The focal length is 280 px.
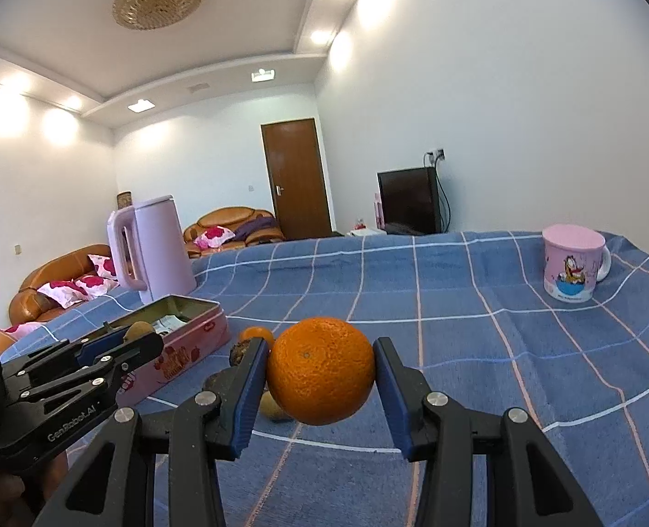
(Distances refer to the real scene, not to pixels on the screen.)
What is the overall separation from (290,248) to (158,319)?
28.1 centimetres

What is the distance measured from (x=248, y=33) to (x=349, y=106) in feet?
5.014

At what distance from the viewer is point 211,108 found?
12.605 feet

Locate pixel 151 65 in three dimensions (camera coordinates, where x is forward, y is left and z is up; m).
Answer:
(2.349, 2.107, 2.480)

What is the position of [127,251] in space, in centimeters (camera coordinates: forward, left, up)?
(48.8, 41.2, 2.8)

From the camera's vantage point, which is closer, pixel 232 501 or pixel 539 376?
pixel 232 501

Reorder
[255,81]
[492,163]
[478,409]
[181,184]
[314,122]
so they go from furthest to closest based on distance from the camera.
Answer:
[314,122] → [181,184] → [255,81] → [492,163] → [478,409]

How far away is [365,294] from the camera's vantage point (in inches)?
16.57

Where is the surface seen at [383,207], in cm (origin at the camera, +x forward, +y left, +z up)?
(227.7, -48.5, 46.2)

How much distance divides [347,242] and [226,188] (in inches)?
163.00

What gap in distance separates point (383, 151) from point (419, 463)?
2.564m

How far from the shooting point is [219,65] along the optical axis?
9.465 feet

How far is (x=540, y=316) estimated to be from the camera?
0.262m

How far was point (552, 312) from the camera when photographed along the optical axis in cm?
26.1

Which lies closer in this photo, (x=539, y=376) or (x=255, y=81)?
(x=539, y=376)

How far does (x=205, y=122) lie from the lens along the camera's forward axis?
3.868 m

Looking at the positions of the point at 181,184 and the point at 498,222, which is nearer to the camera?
the point at 498,222

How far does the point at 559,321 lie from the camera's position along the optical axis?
9.45 inches

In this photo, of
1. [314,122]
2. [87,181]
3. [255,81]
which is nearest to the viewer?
[87,181]

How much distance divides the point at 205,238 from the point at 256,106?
2.346 m

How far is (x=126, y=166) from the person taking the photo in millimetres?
3665

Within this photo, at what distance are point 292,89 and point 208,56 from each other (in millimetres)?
1716

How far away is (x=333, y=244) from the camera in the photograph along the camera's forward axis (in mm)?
517
